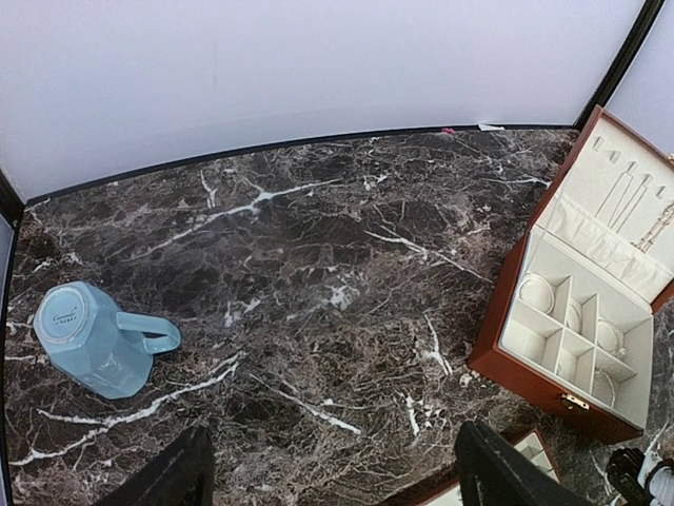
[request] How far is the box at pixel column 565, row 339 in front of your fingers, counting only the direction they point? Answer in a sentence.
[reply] Measured along the approach axis, the fingertips are short of the box at pixel column 565, row 339 by 22.2cm.
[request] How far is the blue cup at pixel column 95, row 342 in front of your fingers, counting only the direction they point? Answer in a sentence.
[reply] Measured along the approach axis, the fingertips are short of the blue cup at pixel column 95, row 342 by 11.4cm.
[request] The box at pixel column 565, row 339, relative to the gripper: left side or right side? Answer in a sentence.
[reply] To line up with the box at pixel column 565, row 339, the gripper must shift right.
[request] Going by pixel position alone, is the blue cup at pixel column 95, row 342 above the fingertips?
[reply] Yes.
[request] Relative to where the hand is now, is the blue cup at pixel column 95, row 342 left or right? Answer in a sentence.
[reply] Compared with the jaws, the blue cup at pixel column 95, row 342 is off to the left.
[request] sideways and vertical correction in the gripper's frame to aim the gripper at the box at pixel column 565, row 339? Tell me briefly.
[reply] It's 27.5cm right and 14.9cm down.
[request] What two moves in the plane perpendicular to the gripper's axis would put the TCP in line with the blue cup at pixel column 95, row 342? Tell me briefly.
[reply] You'd move 17.5cm left and 6.3cm down.
